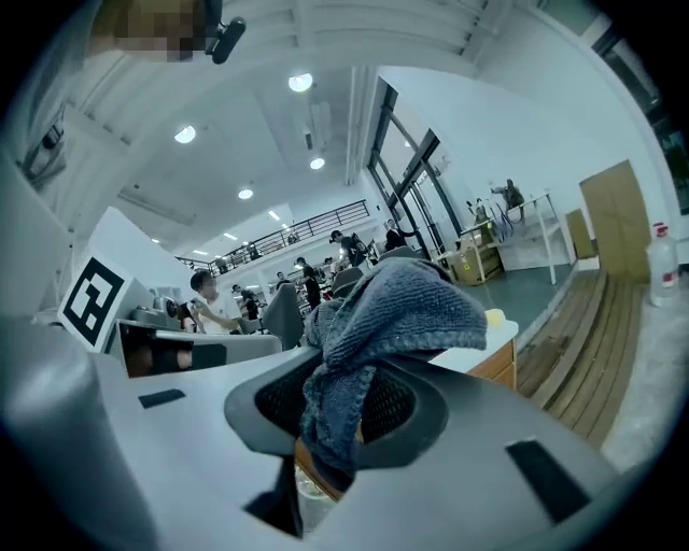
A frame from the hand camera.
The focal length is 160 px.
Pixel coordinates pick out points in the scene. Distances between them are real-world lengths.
| straight-line distance the point at (x=451, y=135) to the point at (x=464, y=239) | 1.62 meters |
| depth to the point at (x=451, y=135) | 1.73 meters |
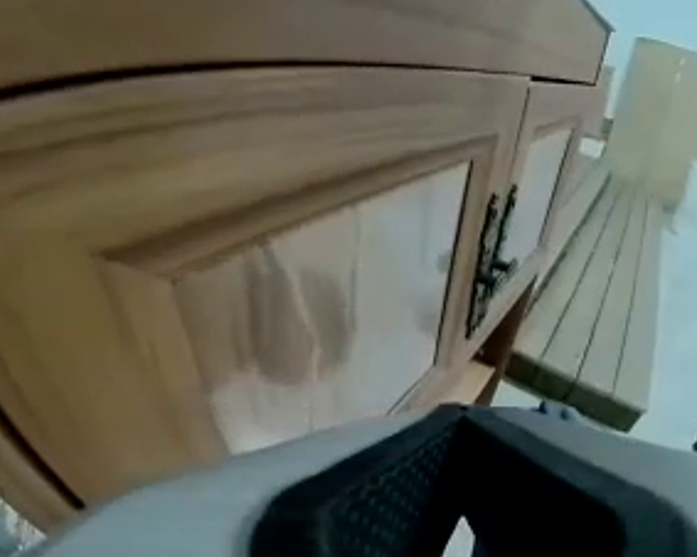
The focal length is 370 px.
| straight-line distance the point at (x=685, y=368) to the point at (x=272, y=358) | 1.12 meters |
| depth to the point at (x=272, y=358) | 0.15 meters |
